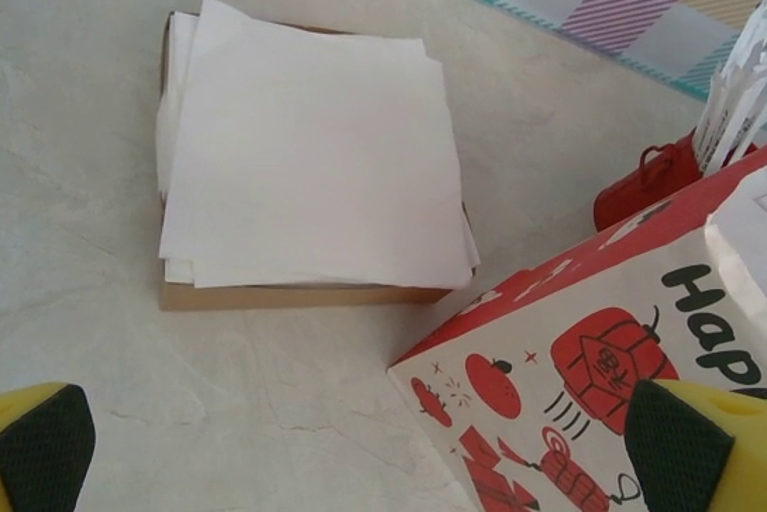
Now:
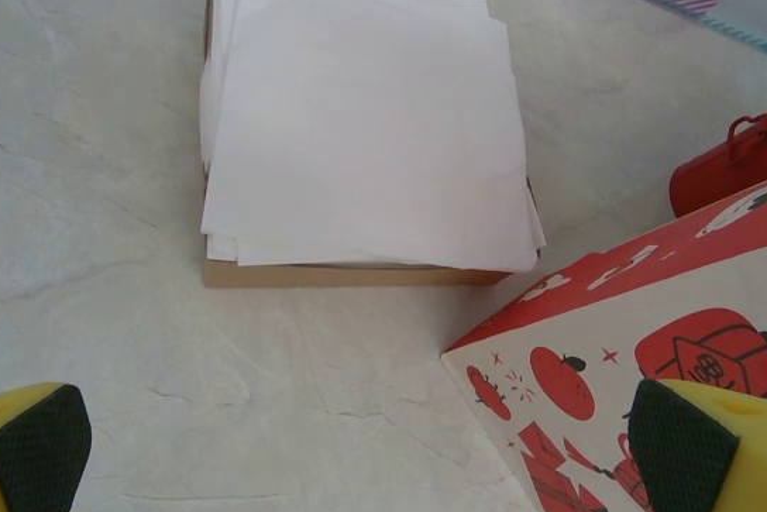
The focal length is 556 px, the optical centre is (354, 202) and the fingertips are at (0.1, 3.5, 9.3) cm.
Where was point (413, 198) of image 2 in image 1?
[358, 222]
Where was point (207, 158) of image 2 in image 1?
[164, 187]
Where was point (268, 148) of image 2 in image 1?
[223, 177]
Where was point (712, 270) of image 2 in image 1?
[605, 275]
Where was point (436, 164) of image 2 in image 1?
[379, 191]
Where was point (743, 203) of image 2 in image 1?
[635, 220]
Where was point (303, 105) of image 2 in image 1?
[256, 137]
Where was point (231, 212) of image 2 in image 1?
[188, 237]
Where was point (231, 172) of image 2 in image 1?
[188, 199]
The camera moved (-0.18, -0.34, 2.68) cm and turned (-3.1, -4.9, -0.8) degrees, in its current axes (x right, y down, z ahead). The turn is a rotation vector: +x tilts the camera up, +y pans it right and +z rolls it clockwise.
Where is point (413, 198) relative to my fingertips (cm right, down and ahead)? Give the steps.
Match in image 1: (358, 222)
Lens distortion: small
Corrected for the turn = (358, 222) rotated by (3.1, 4.9, 0.8) degrees = (406, 192)
Shift in x = 406 - 413 = -7 px, too small to triangulate
Depth ≈ 33.7 cm
Right of the camera = (x - centre x) * depth / focal length = (413 - 354) * 33.7 / 556 = 3.6 cm
Down from the camera = (y - centre y) * depth / focal length = (198 - 202) * 33.7 / 556 = -0.2 cm
From the fingertips = (right, down, depth) - fingertips = (3.6, -0.2, 33.7) - (0.1, 3.5, 9.3) = (3.5, -3.7, 24.4) cm
Is that point where the fingertips would close? no
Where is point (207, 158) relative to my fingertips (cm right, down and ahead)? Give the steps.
Match in image 1: (164, 187)
Lens distortion: small
Corrected for the turn = (164, 187) rotated by (3.1, 4.9, 0.8) degrees = (216, 155)
Shift in x = 216 - 207 = 9 px, too small to triangulate
Depth ≈ 32.1 cm
Right of the camera = (x - centre x) * depth / focal length = (207 - 354) * 32.1 / 556 = -8.5 cm
Down from the camera = (y - centre y) * depth / focal length = (158 - 202) * 32.1 / 556 = -2.5 cm
From the fingertips = (right, down, depth) - fingertips = (-8.5, -2.5, 32.1) - (0.1, 3.5, 9.3) = (-8.6, -6.0, 22.8) cm
Is that point where the fingertips would close? no
